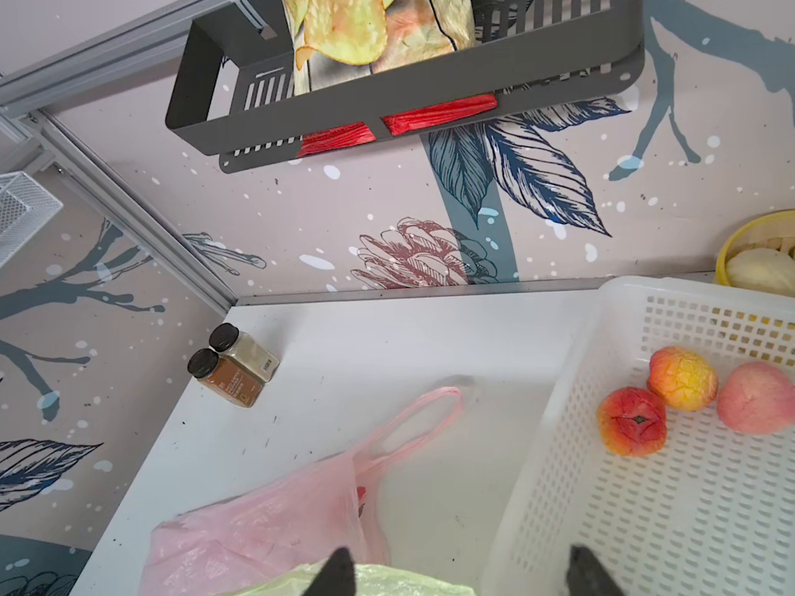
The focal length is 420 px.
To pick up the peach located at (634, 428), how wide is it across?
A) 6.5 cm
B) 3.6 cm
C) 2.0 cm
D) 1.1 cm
A)
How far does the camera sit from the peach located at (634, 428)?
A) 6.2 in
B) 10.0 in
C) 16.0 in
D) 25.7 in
C)
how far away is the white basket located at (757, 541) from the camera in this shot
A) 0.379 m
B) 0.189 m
A)
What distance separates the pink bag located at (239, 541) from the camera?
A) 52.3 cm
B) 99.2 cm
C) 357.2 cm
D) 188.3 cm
A)
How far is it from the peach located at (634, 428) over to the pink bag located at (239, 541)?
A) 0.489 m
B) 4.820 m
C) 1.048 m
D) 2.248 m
A)
